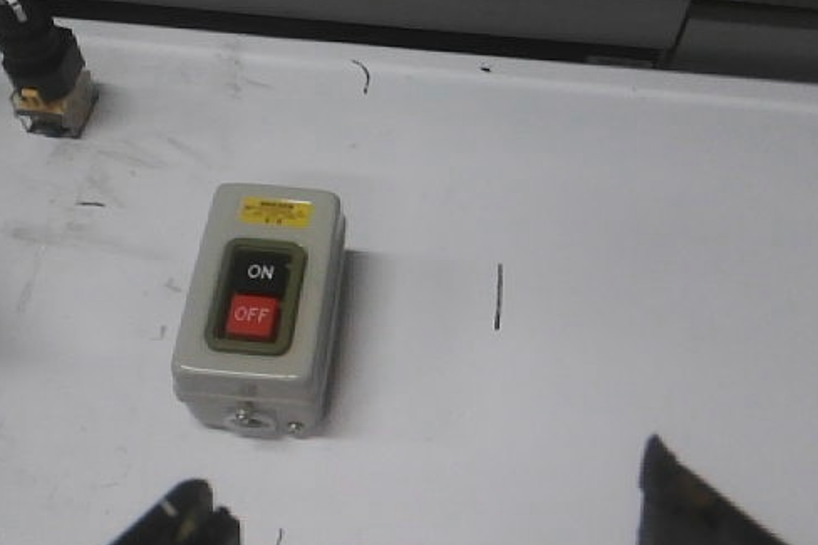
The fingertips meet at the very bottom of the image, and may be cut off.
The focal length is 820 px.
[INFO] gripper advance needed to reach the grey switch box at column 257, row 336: 193 millimetres
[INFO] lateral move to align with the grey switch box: 66 millimetres left
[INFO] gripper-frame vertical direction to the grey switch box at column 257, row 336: down
